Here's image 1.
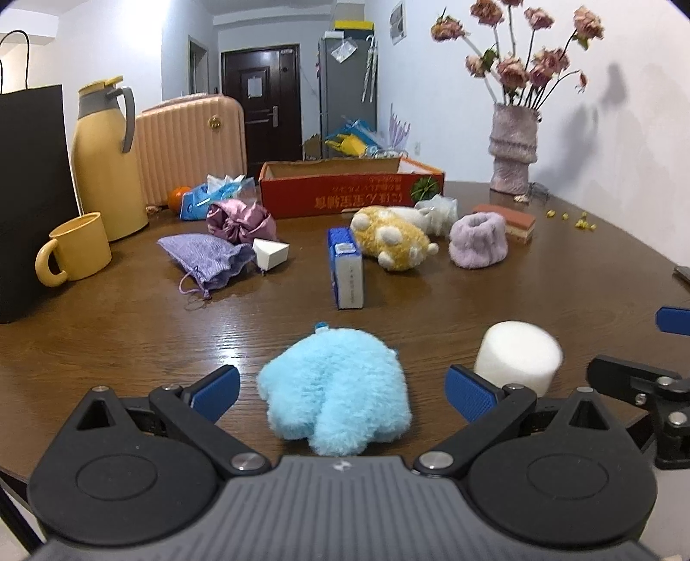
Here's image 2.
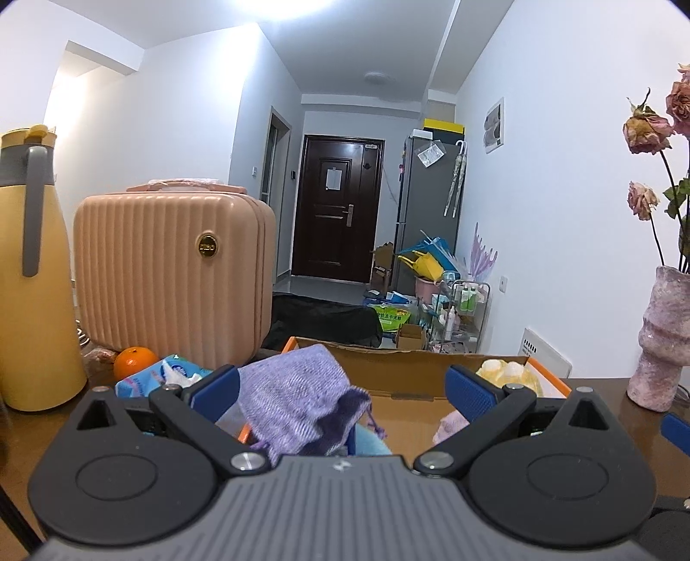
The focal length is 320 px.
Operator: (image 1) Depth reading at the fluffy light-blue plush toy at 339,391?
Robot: 170 mm
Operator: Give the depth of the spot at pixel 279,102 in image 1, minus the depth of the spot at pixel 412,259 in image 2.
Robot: 1452 mm
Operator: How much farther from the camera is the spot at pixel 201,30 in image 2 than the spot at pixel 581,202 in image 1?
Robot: 1399 mm
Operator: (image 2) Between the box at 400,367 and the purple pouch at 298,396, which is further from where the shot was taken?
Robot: The box
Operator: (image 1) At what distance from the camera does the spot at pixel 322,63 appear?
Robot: 2605 mm
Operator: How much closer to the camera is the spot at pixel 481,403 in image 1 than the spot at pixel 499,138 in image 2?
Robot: 1654 mm
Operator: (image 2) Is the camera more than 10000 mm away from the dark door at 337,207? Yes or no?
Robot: No
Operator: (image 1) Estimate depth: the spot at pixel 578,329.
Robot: 258 mm
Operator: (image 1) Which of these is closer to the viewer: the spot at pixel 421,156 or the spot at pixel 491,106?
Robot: The spot at pixel 491,106
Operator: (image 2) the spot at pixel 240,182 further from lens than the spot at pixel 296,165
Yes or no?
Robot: No
